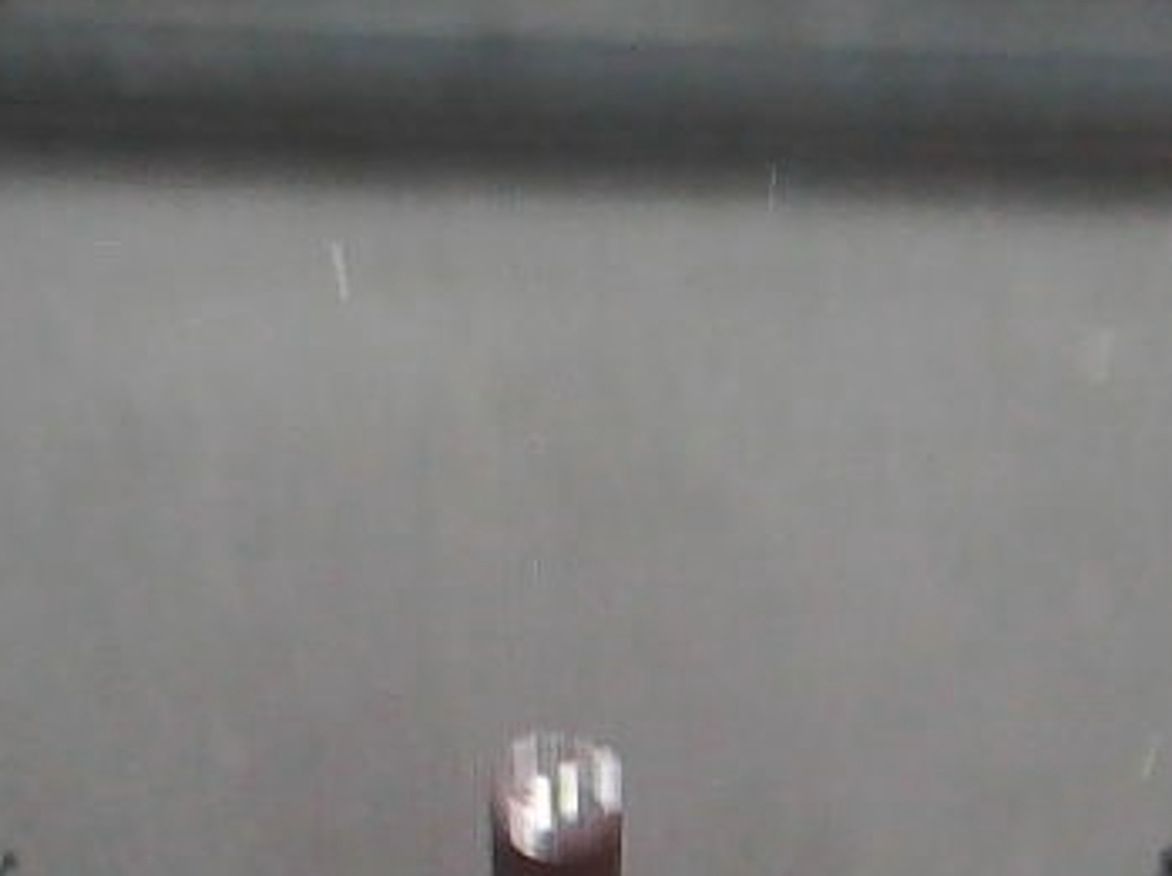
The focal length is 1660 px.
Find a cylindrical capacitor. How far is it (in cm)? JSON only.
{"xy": [559, 787], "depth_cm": 37.8}
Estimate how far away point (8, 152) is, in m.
0.780
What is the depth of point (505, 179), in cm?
78.7
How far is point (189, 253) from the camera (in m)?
0.700
